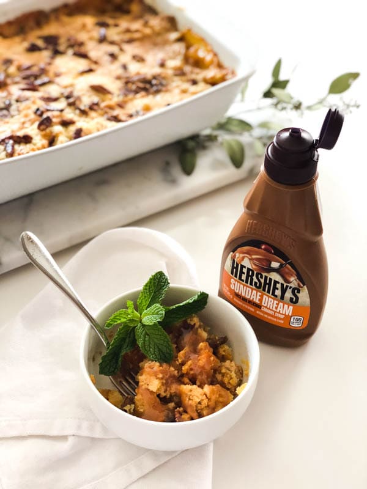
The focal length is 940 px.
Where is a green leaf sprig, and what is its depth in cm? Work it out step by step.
Position in the image: (265, 126)
Endpoints: (179, 159), (358, 73)
Apparent size = sqrt((358 - 179)^2 + (159 - 73)^2) = 199 px
Physical size ≈ 17.7 cm
Depth = focal length * physical size / apparent size = 940 * 17.7 / 199 = 83.6 cm
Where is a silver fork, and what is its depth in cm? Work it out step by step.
Position in the image: (69, 291)
Endpoints: (25, 231), (134, 395)
Apparent size = sqrt((134 - 25)^2 + (395 - 231)^2) = 197 px
Physical size ≈ 13.4 cm
Depth = focal length * physical size / apparent size = 940 * 13.4 / 197 = 63.9 cm
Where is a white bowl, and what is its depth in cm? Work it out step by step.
Position in the image: (181, 430)
Endpoints: (96, 415), (256, 339)
Apparent size = sqrt((256 - 96)^2 + (415 - 339)^2) = 177 px
Physical size ≈ 11.0 cm
Depth = focal length * physical size / apparent size = 940 * 11.0 / 177 = 58.4 cm
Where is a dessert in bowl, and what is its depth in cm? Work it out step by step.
Position in the image: (186, 384)
Endpoints: (95, 412), (257, 345)
Apparent size = sqrt((257 - 95)^2 + (412 - 345)^2) = 175 px
Physical size ≈ 11.1 cm
Depth = focal length * physical size / apparent size = 940 * 11.1 / 175 = 59.6 cm
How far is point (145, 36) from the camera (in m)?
0.896
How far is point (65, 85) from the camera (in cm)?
82.0
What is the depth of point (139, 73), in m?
0.845
